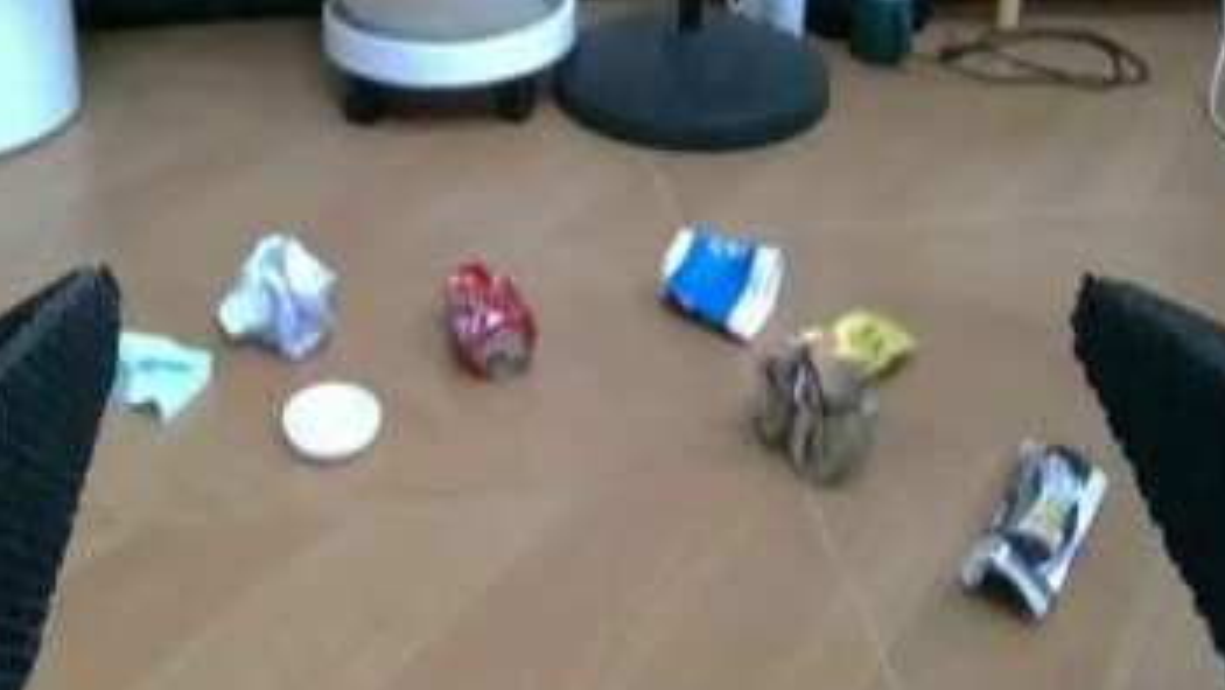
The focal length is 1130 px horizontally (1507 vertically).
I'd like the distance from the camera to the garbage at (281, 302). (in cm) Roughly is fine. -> 117 cm
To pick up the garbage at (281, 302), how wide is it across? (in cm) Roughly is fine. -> 11 cm
